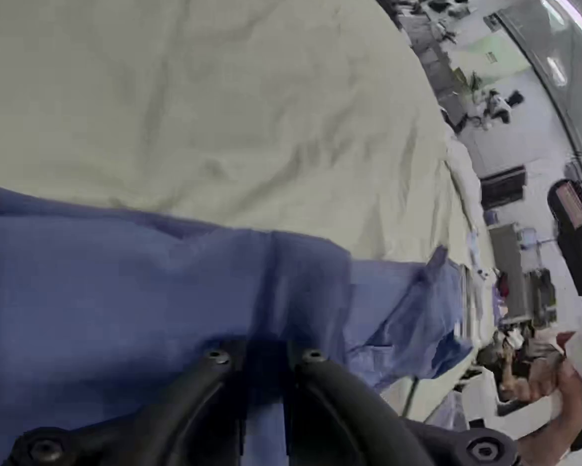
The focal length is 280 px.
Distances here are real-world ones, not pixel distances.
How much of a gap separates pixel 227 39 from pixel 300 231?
0.142m

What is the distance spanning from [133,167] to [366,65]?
38.1cm

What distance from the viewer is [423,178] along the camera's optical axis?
42.6cm

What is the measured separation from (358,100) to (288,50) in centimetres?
11.7

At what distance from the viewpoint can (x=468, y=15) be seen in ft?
14.124

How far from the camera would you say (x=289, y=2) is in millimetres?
241

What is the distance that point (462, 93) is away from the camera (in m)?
3.746

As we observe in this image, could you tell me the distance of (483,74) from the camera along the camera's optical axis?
143.94 inches

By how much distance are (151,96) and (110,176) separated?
4.8 centimetres

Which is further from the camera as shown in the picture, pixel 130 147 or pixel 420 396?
pixel 420 396

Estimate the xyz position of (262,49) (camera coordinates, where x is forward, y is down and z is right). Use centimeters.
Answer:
(18.7, -14.0, -2.0)

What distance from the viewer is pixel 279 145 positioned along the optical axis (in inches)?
7.12

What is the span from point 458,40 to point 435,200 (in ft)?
21.216

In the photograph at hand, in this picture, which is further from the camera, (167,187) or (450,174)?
(450,174)

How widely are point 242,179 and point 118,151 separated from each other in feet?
0.224

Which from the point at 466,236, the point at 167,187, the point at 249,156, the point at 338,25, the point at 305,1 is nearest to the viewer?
the point at 167,187

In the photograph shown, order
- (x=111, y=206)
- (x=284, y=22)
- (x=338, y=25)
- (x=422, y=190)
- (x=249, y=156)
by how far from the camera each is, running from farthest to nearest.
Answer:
(x=422, y=190)
(x=338, y=25)
(x=284, y=22)
(x=249, y=156)
(x=111, y=206)

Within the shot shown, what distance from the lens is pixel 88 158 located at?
0.092m

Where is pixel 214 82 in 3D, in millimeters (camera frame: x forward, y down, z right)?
(147, -89, -44)

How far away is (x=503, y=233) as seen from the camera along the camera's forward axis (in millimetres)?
3051

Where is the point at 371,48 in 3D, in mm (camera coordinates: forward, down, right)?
(416, -318, 149)

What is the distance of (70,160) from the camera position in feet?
0.281

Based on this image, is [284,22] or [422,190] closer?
[284,22]
